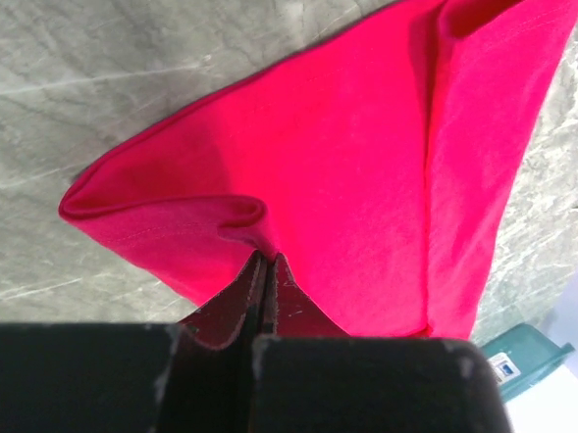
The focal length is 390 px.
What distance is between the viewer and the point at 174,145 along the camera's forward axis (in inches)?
6.55

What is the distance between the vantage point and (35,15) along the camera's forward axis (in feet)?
0.39

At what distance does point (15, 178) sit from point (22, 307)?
84 millimetres

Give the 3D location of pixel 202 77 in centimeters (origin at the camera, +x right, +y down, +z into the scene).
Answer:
(-3.5, -5.7, 15.6)

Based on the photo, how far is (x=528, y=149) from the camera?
30.6 centimetres

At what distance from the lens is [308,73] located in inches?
6.74

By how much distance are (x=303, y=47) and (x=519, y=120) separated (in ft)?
0.52

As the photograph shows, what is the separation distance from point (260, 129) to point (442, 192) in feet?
0.54

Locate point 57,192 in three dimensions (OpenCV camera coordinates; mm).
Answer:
(-100, -10, 163)

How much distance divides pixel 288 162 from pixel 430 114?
88 mm

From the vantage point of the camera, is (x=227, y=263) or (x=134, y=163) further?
(x=227, y=263)

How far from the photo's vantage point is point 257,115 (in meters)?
0.17

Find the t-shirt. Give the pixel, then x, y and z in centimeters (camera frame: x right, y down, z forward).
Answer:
(346, 182), at (3.6, -2.1, 23.7)

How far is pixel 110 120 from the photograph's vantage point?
152 mm

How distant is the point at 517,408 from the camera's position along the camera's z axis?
87.7 centimetres

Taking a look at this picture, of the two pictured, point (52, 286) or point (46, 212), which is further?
point (52, 286)

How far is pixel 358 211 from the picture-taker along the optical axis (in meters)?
0.26

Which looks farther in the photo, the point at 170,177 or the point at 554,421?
the point at 554,421
